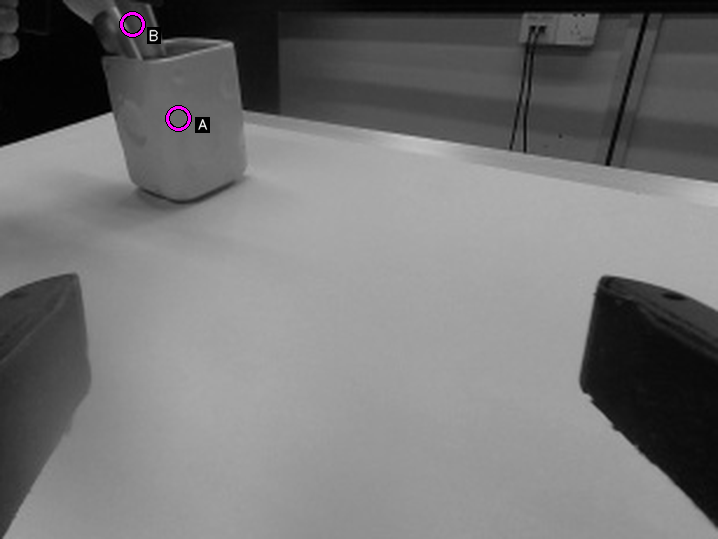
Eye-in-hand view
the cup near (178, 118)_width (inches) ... 4
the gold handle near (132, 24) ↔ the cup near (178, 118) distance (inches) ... 3
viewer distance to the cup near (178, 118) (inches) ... 14
